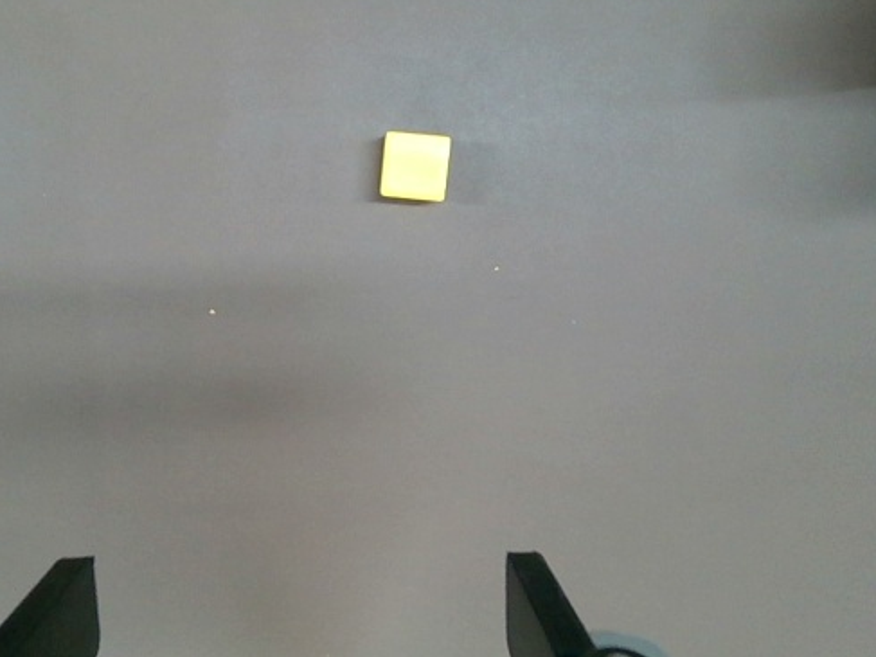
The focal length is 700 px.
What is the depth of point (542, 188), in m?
0.580
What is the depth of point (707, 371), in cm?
60.6
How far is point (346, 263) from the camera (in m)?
0.596
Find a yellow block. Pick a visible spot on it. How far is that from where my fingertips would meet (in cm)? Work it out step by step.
Where the fingertips would meet: pixel (302, 567), depth ≈ 16.4 cm
Yellow block: pixel (412, 175), depth ≈ 53.8 cm
Forward = object depth - fingertip depth = 53.8 - 16.4 = 37.4 cm
Right of the fingertips ≈ 6.1 cm
Down from the fingertips ≈ -16.7 cm
Total distance = sqrt(forward^2 + right^2 + down^2) = sqrt(37.4^2 + 6.1^2 + (-16.7)^2) = 41.4 cm
